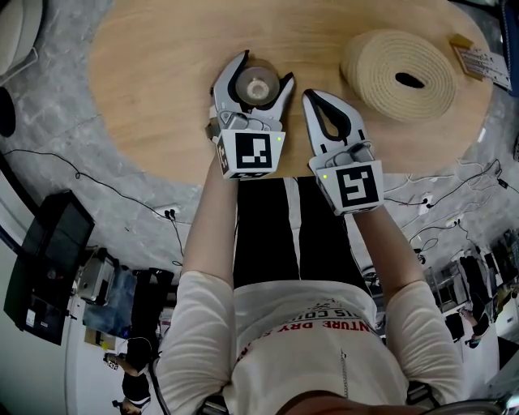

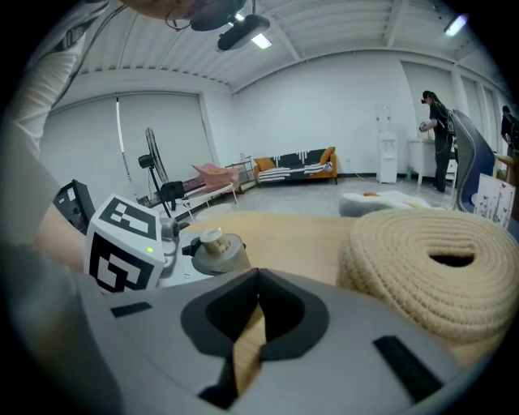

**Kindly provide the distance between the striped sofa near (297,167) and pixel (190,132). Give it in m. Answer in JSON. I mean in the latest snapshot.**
{"result_m": 2.43}

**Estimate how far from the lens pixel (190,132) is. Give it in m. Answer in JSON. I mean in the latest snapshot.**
{"result_m": 2.17}

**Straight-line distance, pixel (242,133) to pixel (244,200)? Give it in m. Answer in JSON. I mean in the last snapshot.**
{"result_m": 2.16}

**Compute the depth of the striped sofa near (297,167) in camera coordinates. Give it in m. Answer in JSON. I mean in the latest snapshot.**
{"result_m": 2.34}

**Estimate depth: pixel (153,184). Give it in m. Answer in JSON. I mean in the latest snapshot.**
{"result_m": 1.74}

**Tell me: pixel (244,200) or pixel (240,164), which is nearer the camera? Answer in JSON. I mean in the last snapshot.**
{"result": "pixel (244,200)"}

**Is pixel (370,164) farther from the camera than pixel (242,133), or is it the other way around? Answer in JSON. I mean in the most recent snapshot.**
{"result": "pixel (242,133)"}

